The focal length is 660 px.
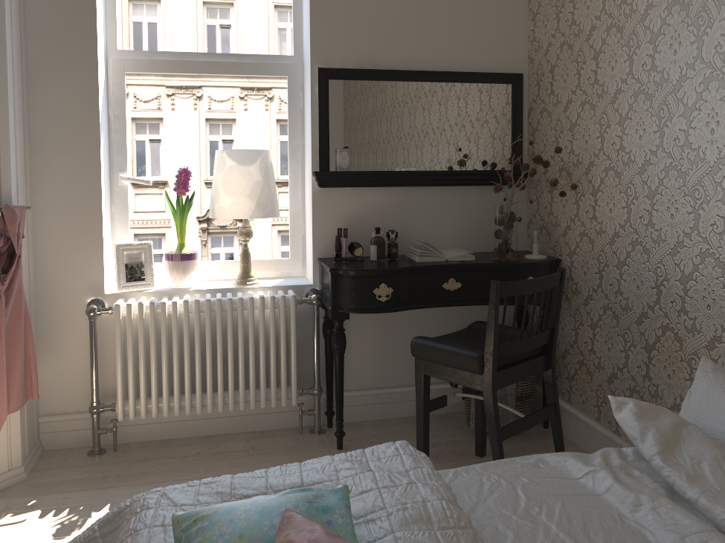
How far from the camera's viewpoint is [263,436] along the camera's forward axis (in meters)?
3.17

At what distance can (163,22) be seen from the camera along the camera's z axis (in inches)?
124

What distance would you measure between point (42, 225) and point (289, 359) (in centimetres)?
126

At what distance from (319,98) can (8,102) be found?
131 centimetres

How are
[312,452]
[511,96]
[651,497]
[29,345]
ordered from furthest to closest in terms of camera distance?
[511,96] → [312,452] → [29,345] → [651,497]

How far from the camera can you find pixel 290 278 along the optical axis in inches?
133

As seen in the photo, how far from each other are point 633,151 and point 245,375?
1996 mm

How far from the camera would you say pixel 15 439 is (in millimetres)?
2722

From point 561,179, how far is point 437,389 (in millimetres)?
1224

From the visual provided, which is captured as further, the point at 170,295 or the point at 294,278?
the point at 294,278

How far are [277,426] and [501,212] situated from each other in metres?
1.49

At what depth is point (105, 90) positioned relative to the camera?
120 inches

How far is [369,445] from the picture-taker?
306 centimetres

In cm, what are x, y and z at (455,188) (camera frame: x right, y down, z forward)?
(47, -42, 329)

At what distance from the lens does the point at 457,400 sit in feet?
9.14

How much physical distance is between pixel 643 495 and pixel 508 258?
1.65 meters

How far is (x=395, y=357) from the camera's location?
11.0 feet

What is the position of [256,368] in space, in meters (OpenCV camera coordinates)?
(-0.51, 0.46, 3.20)

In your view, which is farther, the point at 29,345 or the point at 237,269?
the point at 237,269

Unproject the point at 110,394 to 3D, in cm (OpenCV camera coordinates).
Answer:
(-115, 56, 307)

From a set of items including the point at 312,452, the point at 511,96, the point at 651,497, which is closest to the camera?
the point at 651,497

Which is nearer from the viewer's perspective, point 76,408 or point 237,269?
point 76,408

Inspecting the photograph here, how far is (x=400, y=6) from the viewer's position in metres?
3.09
